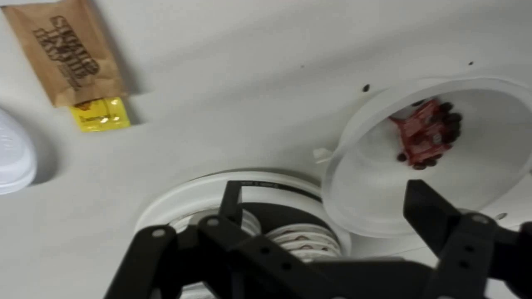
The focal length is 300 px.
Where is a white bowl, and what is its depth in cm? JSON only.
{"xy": [490, 139], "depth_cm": 25.0}
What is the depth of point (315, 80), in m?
0.223
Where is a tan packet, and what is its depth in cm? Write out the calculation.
Position in the image: (64, 54)
Edge pixels: (31, 65), (102, 34)
Apparent size = √((102 − 31)² + (65 − 34)²) = 77 px
Physical size ≈ 4.8 cm
Depth = focal length × physical size / apparent size = 300 × 4.8 / 77 = 18.7 cm
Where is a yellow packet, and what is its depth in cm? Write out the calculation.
Position in the image: (102, 116)
Edge pixels: (74, 119), (126, 111)
Apparent size = √((126 − 74)² + (119 − 111)²) = 53 px
Physical size ≈ 3.7 cm
Depth = focal length × physical size / apparent size = 300 × 3.7 / 53 = 20.9 cm
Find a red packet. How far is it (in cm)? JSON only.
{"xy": [423, 133], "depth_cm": 24.5}
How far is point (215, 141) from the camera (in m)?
0.253
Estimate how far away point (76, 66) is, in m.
0.187
